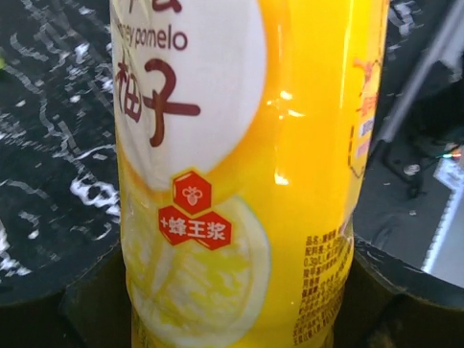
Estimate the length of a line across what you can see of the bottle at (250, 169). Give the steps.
Physical span ≈ 5.1 cm
Edges: (118, 169), (363, 169)
Span in pixels = 363 − 118 = 245 px
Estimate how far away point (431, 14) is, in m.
0.570
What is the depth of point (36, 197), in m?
0.339
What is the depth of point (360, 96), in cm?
6.8
